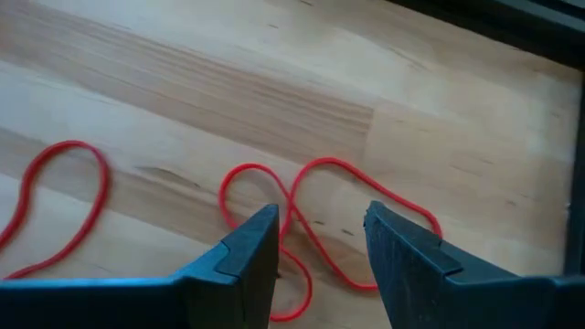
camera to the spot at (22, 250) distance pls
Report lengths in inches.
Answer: Roughly 4.5 inches.
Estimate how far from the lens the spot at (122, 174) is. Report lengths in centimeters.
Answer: Roughly 12.3 centimeters.
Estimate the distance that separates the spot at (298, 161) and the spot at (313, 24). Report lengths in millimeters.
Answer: Roughly 70 millimeters.
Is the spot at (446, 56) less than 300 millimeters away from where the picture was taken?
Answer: Yes.
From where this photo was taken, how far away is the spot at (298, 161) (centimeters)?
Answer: Roughly 13.1 centimeters.
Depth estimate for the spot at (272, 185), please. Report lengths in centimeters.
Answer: Roughly 12.8 centimeters.
